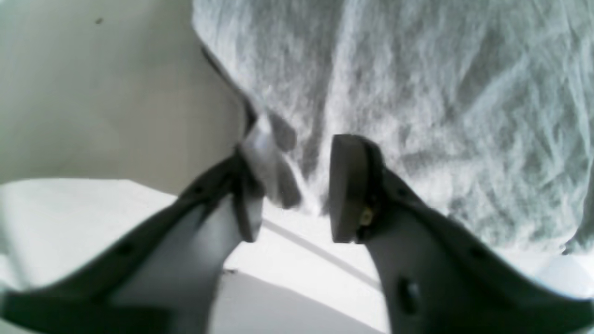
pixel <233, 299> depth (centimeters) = 10.9
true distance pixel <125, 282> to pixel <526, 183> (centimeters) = 20.2
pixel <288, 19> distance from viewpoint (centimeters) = 12.7
